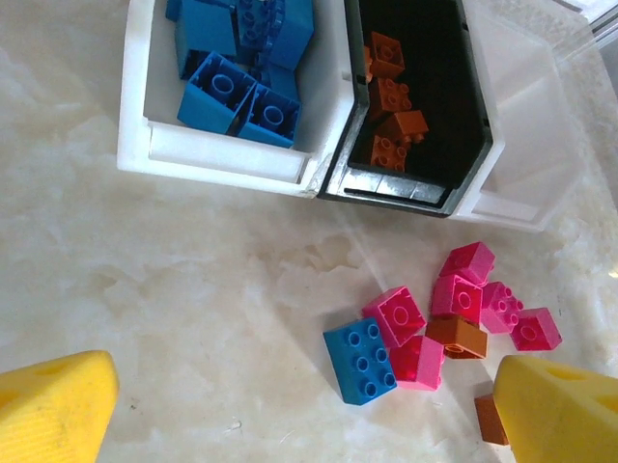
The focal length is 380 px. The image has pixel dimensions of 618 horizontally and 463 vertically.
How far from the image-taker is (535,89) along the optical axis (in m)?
0.36

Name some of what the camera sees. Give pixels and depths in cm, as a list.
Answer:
- blue brick (359, 360): 24.0 cm

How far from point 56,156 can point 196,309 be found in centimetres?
11.7

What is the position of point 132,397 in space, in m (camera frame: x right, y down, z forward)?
(-0.089, 0.085, 0.196)

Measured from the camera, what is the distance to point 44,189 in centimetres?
20.6

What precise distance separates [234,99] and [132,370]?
165 mm

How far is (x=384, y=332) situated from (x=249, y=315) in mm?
91

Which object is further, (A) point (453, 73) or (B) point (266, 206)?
(A) point (453, 73)

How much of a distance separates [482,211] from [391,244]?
0.267ft

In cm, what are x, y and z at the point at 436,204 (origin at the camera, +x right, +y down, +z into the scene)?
(10.4, -2.4, 29.3)

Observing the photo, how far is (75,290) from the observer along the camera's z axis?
0.652ft

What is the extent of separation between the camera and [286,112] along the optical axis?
0.25 meters

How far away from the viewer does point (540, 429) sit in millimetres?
78

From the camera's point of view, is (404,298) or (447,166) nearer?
(404,298)

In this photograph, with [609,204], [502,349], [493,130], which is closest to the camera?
[493,130]

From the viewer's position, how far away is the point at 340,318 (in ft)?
0.87

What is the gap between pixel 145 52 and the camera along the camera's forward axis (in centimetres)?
17.3

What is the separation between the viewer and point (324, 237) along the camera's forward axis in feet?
0.92
